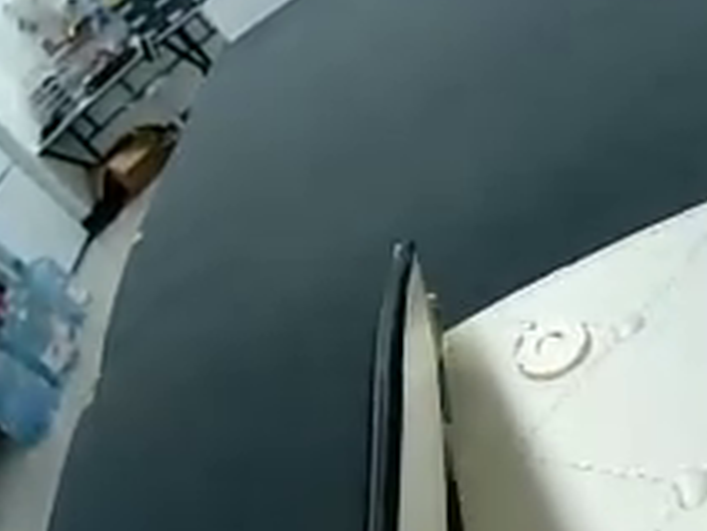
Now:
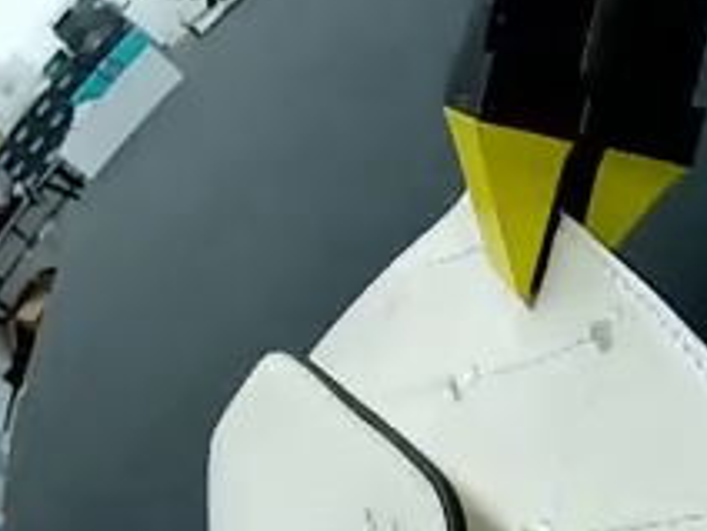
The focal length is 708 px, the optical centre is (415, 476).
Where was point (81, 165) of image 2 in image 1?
[220, 27]
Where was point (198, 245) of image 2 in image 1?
[384, 131]
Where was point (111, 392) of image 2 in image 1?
[263, 261]
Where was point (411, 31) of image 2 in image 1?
out of view
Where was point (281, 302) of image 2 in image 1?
[507, 215]
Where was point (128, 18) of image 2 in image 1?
out of view
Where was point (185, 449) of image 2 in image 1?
[370, 342]
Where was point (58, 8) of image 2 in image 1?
out of view
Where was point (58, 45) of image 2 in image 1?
out of view
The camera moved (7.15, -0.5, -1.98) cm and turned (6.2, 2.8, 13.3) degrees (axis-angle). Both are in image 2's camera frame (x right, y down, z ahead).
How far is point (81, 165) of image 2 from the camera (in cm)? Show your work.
In image 1: (220, 27)
Lens distortion: too large to triangulate
Estimated depth ≈ 137.9 cm
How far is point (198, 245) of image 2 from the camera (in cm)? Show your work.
In image 1: (384, 131)
Lens distortion: too large to triangulate
Estimated depth ≈ 51.4 cm
